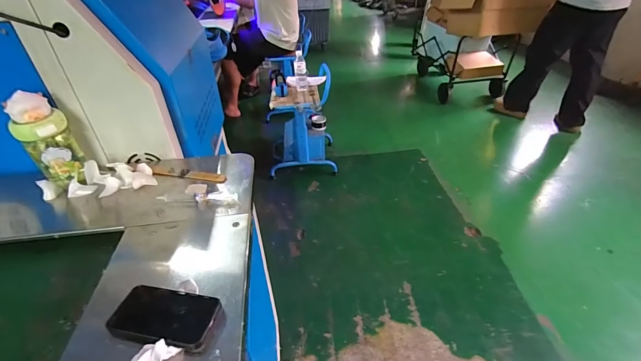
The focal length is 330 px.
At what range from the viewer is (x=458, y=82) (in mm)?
2588

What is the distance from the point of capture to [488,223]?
76.76 inches

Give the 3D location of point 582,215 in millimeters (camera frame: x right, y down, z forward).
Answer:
(1315, 175, 1658)

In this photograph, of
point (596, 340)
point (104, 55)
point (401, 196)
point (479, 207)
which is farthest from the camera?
point (479, 207)

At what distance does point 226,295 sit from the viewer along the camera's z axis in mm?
502

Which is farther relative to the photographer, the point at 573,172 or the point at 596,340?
the point at 573,172

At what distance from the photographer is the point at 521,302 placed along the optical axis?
50.77 inches

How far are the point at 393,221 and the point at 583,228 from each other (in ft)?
3.02

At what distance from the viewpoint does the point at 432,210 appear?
1.61 metres

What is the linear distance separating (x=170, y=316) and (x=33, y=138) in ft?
1.57

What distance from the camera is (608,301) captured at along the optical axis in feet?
4.32

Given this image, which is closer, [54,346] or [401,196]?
[54,346]

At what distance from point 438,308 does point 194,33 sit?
129.6 centimetres

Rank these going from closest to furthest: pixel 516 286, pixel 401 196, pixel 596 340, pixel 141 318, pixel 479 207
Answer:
pixel 141 318
pixel 596 340
pixel 516 286
pixel 401 196
pixel 479 207

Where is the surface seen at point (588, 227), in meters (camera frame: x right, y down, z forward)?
(1.288, 0.224, 1.586)

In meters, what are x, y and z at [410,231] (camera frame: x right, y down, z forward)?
(0.419, 0.238, 1.540)

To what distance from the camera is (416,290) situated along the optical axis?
4.417 feet

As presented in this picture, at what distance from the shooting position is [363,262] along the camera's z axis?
1.43 m

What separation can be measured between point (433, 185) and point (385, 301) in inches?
31.54

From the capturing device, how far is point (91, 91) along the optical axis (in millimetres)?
718

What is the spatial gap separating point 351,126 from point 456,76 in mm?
915

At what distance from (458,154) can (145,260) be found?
1.93 m

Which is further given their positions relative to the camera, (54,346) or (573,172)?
(573,172)
